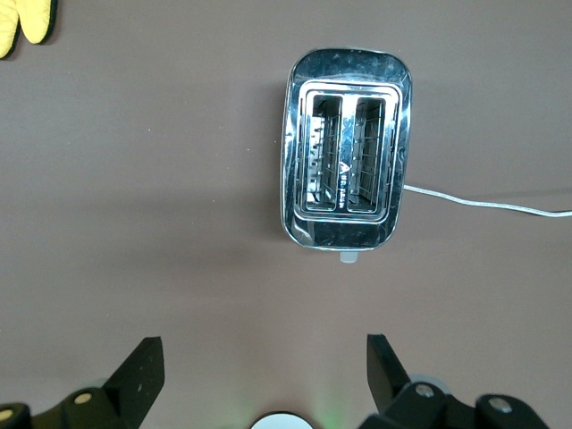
[request] depth of the toaster at pixel <348, 174>
Use inches. Tell me briefly.
[reply] It's about 17.0 inches away.
[request] Estimate the camera's range to the spot at pixel <242, 195>. Use inches. Tell me briefly.
[reply] Roughly 24.3 inches.
[request] distance camera the spot at pixel <450, 248>
Use inches. Tell me briefly.
[reply] Estimated at 25.1 inches.
[request] Estimate depth: the spot at pixel <205, 328>. Use inches. Tell me briefly.
[reply] 26.2 inches.
[request] Nearer to camera: the spot at pixel <266, 202>, or the spot at pixel <384, 191>? Tell me briefly.
[reply] the spot at pixel <384, 191>
